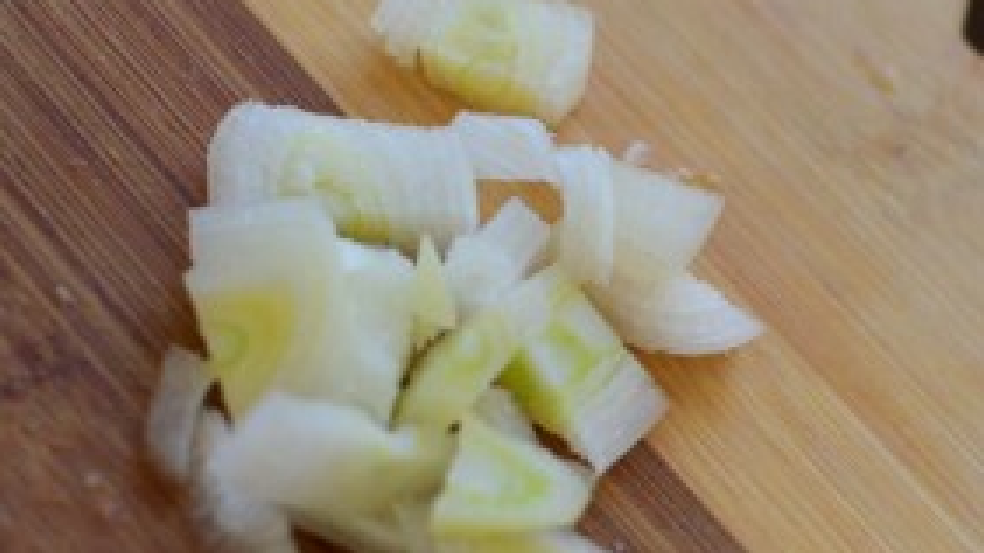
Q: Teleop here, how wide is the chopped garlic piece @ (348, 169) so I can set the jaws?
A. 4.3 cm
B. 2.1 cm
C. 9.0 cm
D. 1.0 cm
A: D. 1.0 cm
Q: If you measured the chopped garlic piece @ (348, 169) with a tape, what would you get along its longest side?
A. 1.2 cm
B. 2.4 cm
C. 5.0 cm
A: B. 2.4 cm
